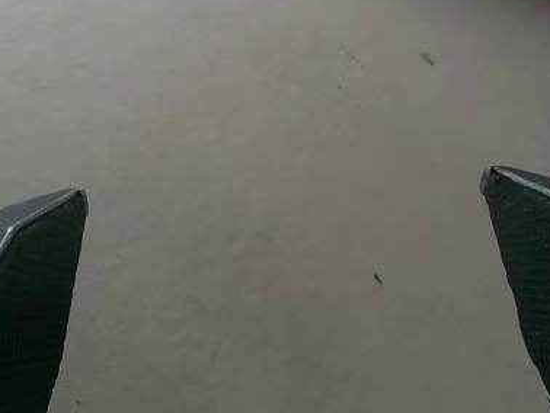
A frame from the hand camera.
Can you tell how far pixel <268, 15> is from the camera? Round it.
23 centimetres.
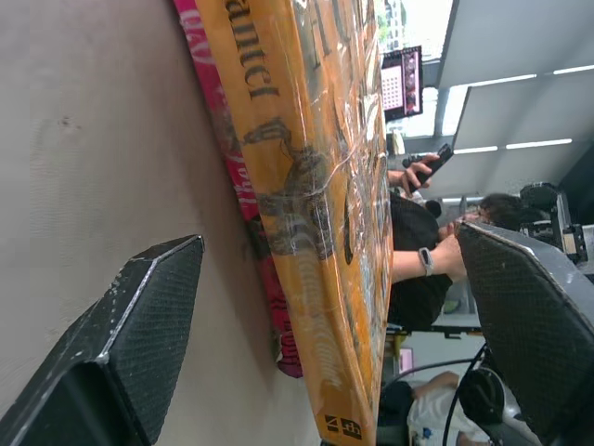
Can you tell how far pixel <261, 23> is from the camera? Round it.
8 centimetres.
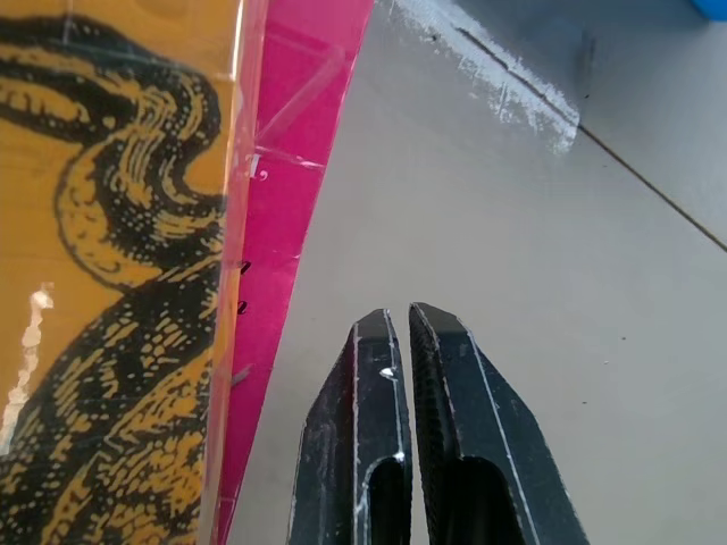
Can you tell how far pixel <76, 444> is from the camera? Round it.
6 centimetres.
